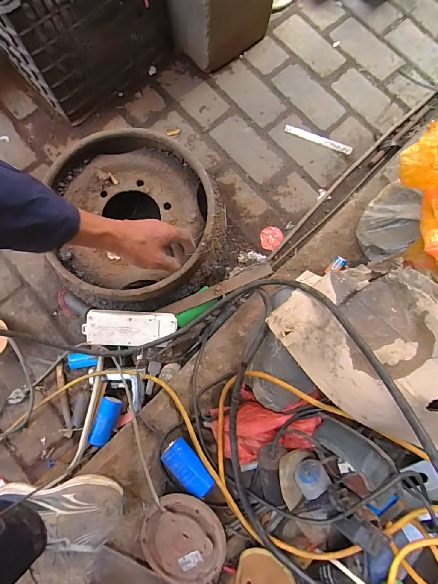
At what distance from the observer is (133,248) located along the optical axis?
44.5 centimetres

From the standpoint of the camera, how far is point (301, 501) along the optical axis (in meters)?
0.557

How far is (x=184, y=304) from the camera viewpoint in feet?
2.573

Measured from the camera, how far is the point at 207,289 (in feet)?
2.586

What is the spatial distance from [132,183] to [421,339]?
0.686m

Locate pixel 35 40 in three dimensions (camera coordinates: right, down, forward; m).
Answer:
(-0.408, -0.561, 0.738)

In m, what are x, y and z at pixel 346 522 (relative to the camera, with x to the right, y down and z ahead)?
(0.189, 0.341, 0.490)

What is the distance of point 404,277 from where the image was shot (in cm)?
52.8

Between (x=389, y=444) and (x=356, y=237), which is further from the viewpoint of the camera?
(x=356, y=237)

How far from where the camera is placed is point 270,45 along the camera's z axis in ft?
3.335

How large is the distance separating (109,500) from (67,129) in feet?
3.125

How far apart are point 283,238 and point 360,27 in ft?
2.450

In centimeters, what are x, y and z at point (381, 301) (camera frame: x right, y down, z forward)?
(26.5, 1.5, 54.2)

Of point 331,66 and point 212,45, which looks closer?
point 212,45

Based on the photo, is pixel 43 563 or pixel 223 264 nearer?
pixel 43 563

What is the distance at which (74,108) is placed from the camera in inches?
36.78

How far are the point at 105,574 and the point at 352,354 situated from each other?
0.563 metres

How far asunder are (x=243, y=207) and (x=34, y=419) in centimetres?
75.1

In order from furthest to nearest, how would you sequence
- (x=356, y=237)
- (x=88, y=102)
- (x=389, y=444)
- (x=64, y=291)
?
(x=88, y=102) > (x=64, y=291) > (x=356, y=237) > (x=389, y=444)

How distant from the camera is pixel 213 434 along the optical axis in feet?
2.022

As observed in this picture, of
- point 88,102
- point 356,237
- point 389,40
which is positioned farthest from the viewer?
point 389,40

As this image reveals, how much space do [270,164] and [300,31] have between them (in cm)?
48.0

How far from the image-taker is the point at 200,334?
31.44 inches
